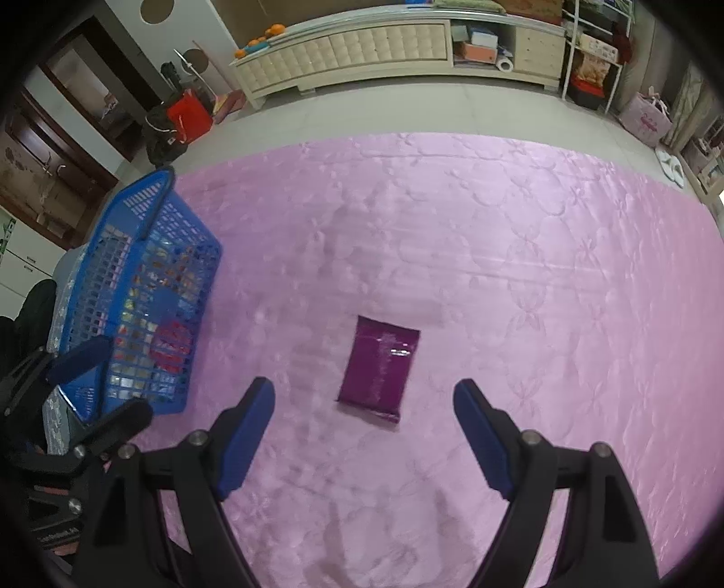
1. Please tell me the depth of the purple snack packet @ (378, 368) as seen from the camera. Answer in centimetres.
21.3 centimetres
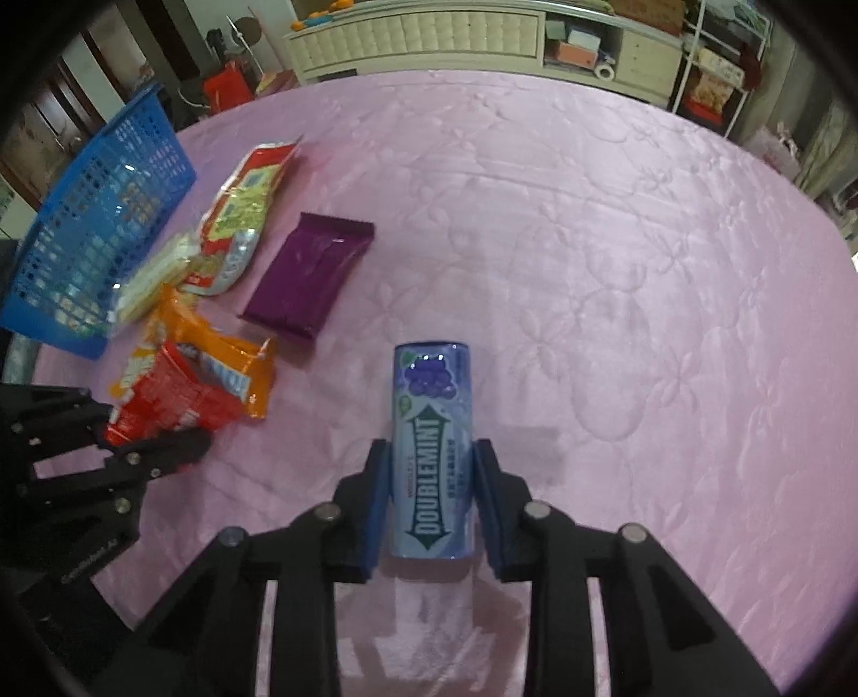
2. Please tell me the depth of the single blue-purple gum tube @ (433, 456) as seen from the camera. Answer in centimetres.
10.6 centimetres
